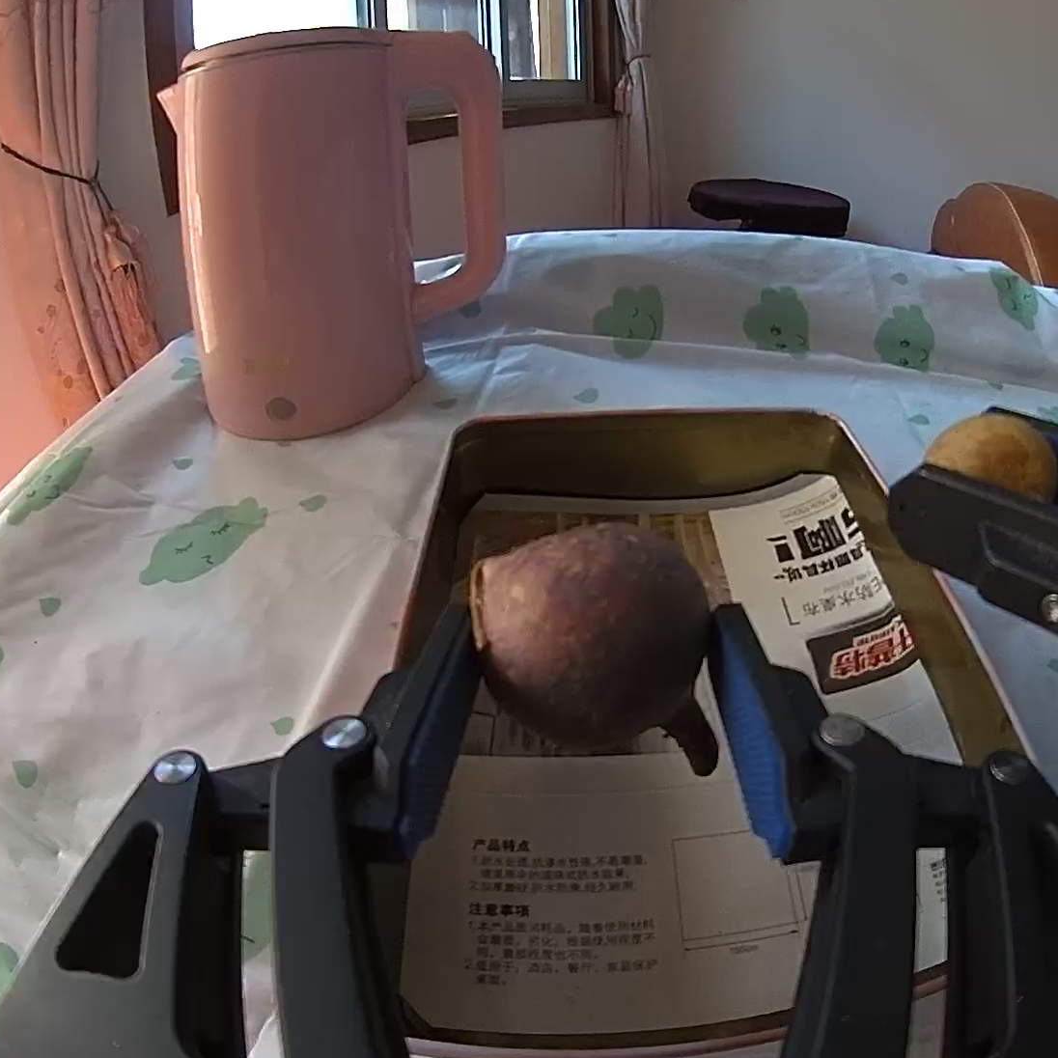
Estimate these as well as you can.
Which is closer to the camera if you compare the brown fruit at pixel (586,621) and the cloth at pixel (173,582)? brown fruit
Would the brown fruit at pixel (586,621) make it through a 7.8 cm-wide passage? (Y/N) Y
